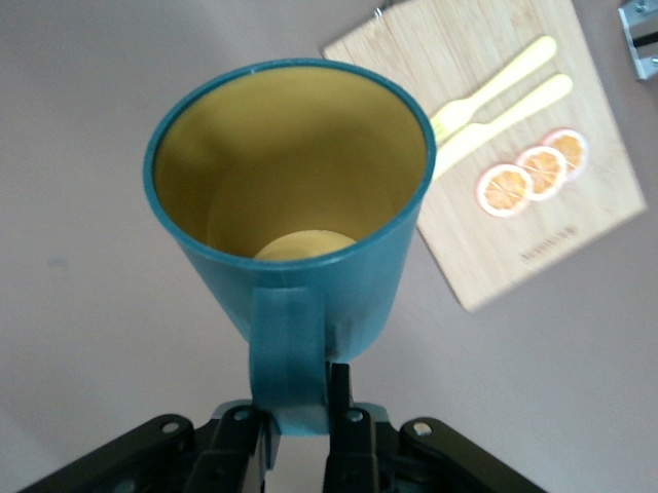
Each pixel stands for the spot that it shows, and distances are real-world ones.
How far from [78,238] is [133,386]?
18.7cm

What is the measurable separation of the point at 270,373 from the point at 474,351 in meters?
0.467

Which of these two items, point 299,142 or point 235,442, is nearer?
point 235,442

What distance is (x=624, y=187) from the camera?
45.4 cm

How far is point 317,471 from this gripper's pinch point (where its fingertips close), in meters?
0.437

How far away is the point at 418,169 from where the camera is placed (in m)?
0.121

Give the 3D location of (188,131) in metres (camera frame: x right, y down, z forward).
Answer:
(-0.046, -0.038, 0.128)

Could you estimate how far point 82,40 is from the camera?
1.242 feet

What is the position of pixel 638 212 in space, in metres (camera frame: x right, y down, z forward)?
(0.367, -0.047, 0.473)

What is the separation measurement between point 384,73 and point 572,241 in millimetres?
294

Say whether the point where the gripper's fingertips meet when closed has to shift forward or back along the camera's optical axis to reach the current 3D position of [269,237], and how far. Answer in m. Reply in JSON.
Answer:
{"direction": "forward", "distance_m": 0.025}

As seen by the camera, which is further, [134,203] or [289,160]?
[134,203]

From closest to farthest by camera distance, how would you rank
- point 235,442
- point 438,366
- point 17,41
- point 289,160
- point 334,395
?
point 235,442 < point 334,395 < point 289,160 < point 17,41 < point 438,366

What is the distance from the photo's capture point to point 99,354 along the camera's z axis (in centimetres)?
46.2

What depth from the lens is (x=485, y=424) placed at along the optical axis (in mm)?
540

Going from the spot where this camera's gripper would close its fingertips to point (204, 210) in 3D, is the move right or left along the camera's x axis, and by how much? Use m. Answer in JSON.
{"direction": "left", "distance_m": 0.037}

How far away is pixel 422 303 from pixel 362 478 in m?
0.410

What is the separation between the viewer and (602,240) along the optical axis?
18.87 inches

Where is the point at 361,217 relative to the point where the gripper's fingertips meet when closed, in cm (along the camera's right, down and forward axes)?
(2.3, -7.7, 1.0)

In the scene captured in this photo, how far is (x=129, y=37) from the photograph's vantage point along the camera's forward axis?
38.1 centimetres

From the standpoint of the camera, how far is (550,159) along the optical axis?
429mm

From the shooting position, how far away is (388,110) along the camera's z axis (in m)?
0.125

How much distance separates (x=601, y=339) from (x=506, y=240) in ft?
0.694

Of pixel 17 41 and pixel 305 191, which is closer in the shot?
pixel 305 191

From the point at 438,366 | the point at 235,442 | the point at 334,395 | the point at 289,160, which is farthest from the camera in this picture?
the point at 438,366

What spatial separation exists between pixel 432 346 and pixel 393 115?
1.386ft

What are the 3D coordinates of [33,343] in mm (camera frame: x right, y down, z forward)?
(-342, 106, 452)
